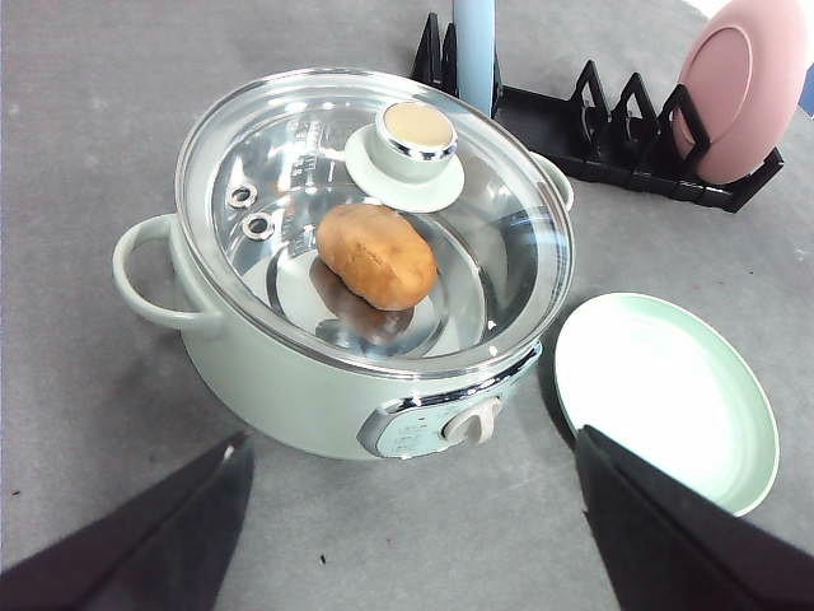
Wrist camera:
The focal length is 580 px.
**Question:** When resizing the outline of the potato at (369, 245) to match the knob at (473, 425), would a scale factor above 1 be an error?
**Answer:** yes

**Question:** Treating the picture as a map oriented with north at the top, which is further south: the knob or the potato?
**Answer:** the knob

**Question:** Viewed upside down, would the knob look higher in the photo than the potato?
**Answer:** yes

**Question:** If you wanted to hide one of these under the other, which would go underneath, the potato or the knob?
**Answer:** the knob

